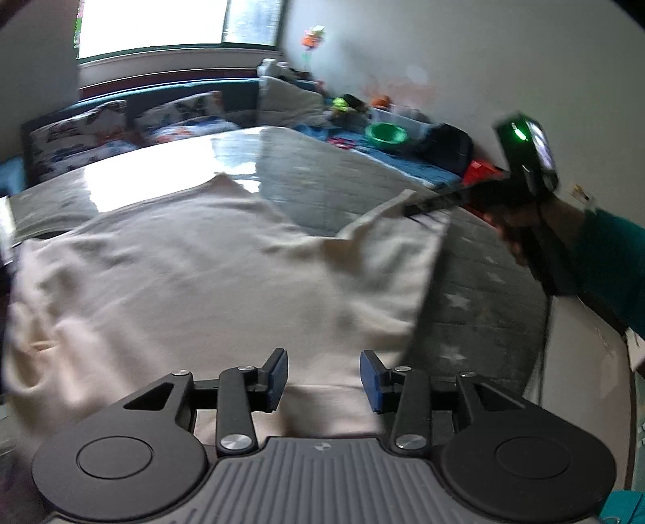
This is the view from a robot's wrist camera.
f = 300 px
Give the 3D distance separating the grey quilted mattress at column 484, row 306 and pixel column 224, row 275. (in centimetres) 23.8 cm
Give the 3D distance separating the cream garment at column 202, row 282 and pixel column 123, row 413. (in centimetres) 16.8 cm
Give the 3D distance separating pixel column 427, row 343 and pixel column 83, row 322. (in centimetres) 26.3 cm
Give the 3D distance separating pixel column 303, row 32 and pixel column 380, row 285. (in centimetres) 312.2 cm
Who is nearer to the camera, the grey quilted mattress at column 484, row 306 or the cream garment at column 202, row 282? The cream garment
